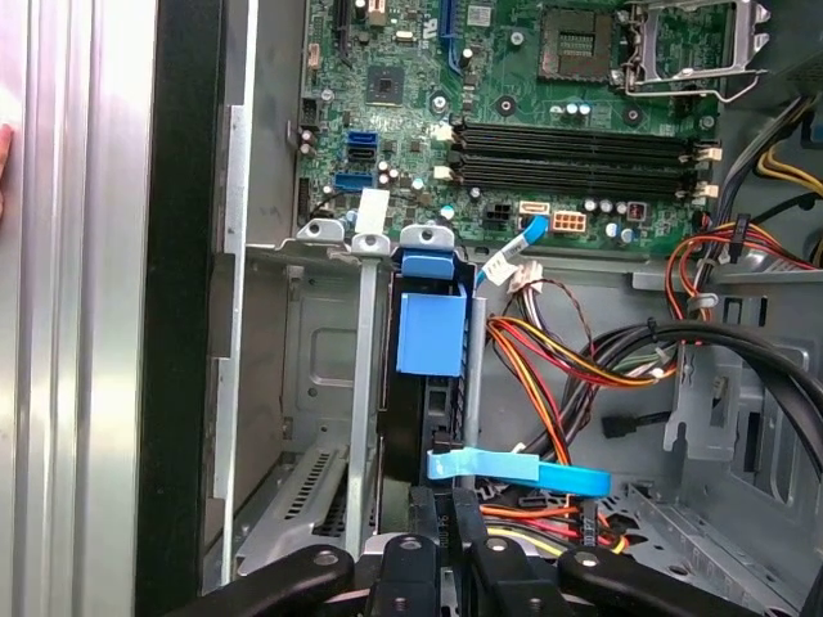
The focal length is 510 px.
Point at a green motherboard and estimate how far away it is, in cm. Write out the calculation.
Location: (392, 76)
Edges: (303, 110), (714, 131)
Apparent size = sqrt((714 - 303)**2 + (131 - 110)**2) = 412 px
True size ~ 24.2 cm
Depth = focal length * true size / apparent size = 510 * 24.2 / 412 = 30.0 cm
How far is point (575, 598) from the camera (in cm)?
10.4
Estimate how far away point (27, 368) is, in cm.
32.7
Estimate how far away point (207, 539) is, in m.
0.157
